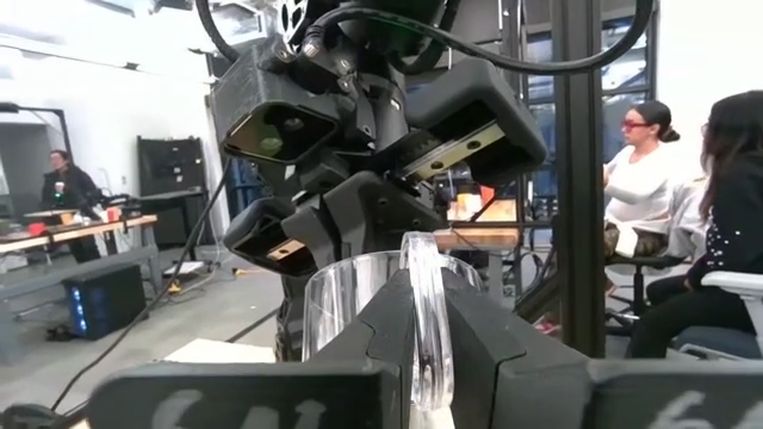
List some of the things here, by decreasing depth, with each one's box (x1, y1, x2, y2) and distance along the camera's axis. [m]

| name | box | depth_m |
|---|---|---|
| black cabinet | [137, 136, 215, 248] | 4.053 |
| wooden workbench | [0, 214, 157, 255] | 2.940 |
| black computer tower | [63, 265, 147, 341] | 2.913 |

